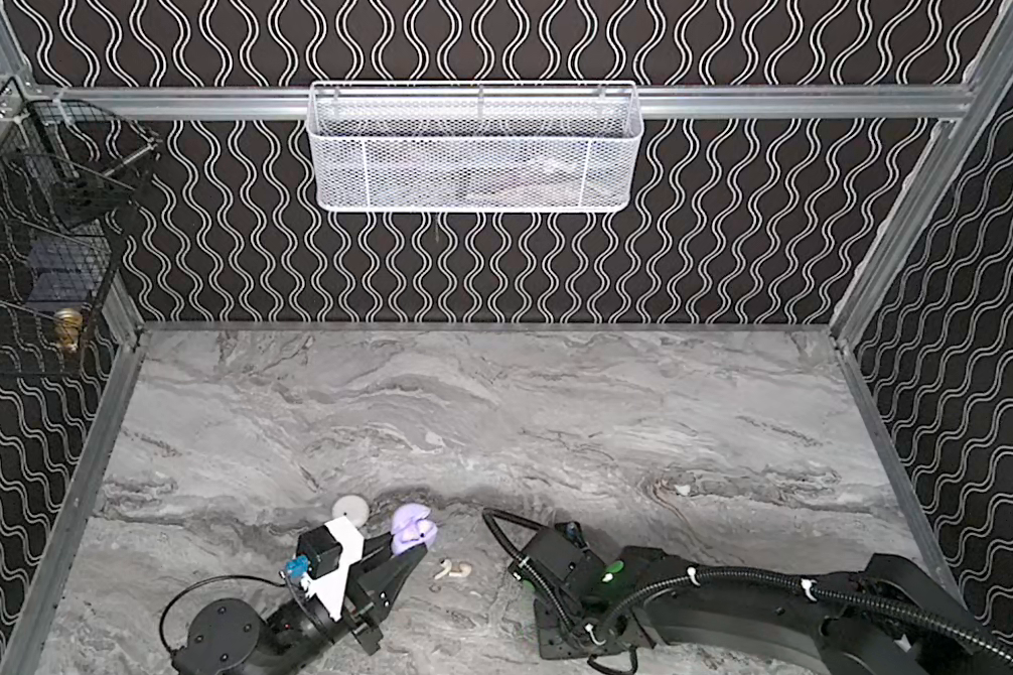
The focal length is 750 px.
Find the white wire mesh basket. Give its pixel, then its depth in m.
(448, 148), 1.039 m
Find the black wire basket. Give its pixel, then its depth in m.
(25, 251), 0.946 m
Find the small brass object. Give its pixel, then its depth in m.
(65, 319), 0.832 m
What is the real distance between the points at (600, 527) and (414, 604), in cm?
26.8
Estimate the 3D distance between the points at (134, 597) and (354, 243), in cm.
58.9
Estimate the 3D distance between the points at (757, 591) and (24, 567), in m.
0.894
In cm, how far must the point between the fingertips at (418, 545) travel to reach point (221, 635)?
20.6
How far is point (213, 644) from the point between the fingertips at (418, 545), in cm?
21.3
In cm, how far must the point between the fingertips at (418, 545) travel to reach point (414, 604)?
23.7
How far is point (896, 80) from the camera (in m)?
0.950
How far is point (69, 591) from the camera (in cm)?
94.6
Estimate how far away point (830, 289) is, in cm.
120.9
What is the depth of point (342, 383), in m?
1.158
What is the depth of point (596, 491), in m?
1.039
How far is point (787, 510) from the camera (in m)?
1.020
